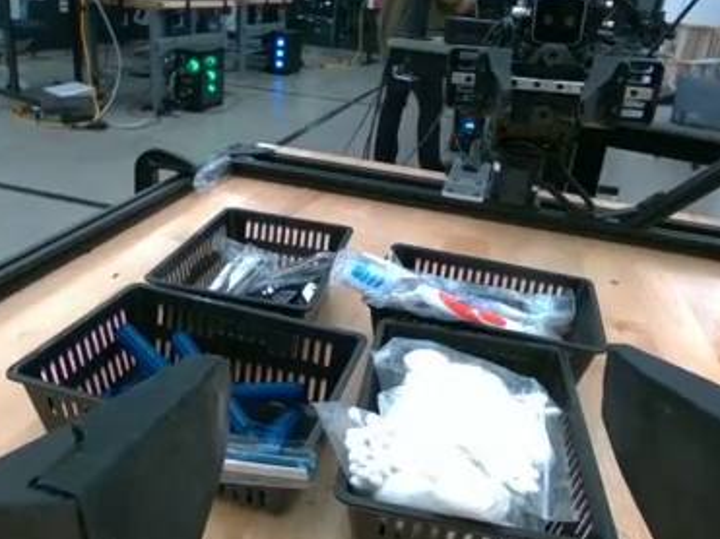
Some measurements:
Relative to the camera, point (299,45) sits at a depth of 580 cm.
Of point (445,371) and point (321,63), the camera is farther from point (321,63).
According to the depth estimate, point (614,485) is 36 cm from the camera.
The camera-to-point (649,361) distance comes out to 10 cm.
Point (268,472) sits 26 cm from the camera.
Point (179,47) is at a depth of 470 cm.
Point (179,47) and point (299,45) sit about 143 cm from each other.
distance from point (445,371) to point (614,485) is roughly 12 cm
